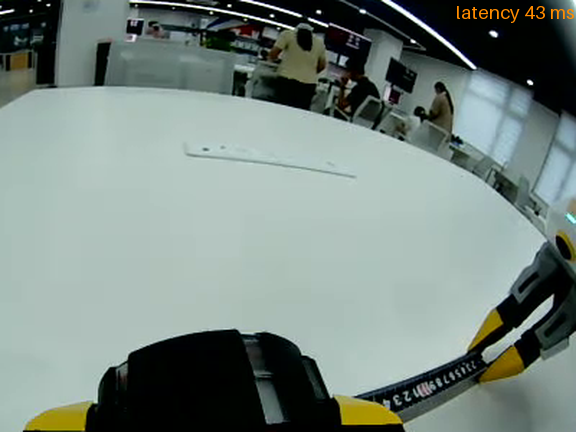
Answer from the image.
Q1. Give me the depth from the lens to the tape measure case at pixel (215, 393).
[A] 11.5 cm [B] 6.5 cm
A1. [B]

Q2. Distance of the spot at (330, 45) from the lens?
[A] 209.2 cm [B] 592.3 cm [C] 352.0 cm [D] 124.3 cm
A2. [C]

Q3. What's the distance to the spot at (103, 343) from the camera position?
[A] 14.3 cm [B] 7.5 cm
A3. [A]

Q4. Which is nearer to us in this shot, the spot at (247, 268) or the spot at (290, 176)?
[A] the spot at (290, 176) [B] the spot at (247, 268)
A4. [B]

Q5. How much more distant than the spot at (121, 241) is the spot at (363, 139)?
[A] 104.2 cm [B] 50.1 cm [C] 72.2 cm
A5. [C]

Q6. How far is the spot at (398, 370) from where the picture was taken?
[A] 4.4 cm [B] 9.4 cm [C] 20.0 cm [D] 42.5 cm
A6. [C]

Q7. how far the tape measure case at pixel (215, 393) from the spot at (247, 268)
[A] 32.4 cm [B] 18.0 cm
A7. [B]

